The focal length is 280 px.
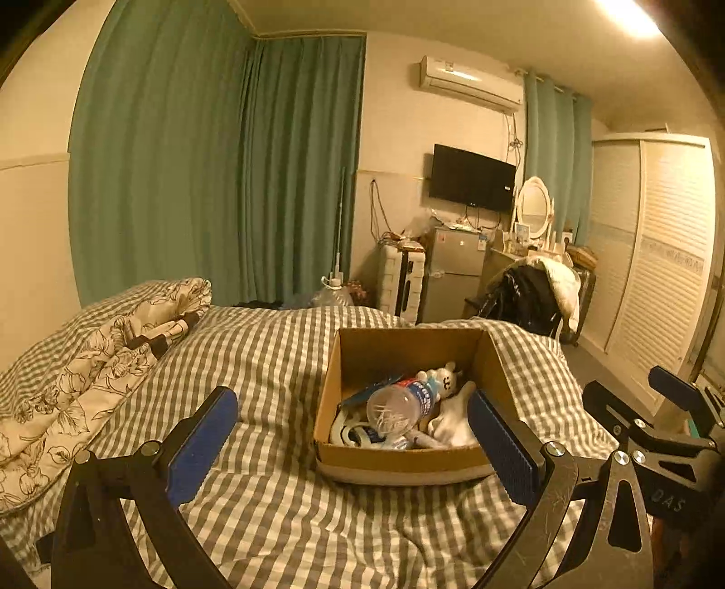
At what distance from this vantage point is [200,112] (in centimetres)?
112.8

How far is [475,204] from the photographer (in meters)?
1.936

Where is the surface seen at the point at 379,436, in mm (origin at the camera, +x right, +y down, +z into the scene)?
(34, 154, 315)

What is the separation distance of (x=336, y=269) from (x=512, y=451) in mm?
2203

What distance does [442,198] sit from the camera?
1.958m

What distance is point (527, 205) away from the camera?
1879 mm

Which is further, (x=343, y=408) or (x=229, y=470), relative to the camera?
(x=343, y=408)

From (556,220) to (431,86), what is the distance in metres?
1.554

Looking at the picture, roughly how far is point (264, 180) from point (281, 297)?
3.226 ft

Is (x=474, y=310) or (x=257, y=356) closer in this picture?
(x=257, y=356)

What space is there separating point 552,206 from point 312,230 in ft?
6.850

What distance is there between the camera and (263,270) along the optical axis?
223.5 cm

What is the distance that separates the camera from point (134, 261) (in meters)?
0.899

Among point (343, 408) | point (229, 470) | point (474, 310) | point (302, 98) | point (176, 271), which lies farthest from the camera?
point (302, 98)

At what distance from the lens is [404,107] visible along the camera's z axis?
173.0 cm

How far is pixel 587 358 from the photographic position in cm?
175.4

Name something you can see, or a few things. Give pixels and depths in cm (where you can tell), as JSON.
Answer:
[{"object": "clear plastic bottle", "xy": [403, 402]}, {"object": "checked bed", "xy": [272, 362], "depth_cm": 41.0}, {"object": "cardboard box", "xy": [408, 457], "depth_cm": 23.3}, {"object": "small white plush toy", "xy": [447, 373], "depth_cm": 38.2}]

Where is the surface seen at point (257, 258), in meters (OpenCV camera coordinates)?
(-0.776, -0.422, 2.190)
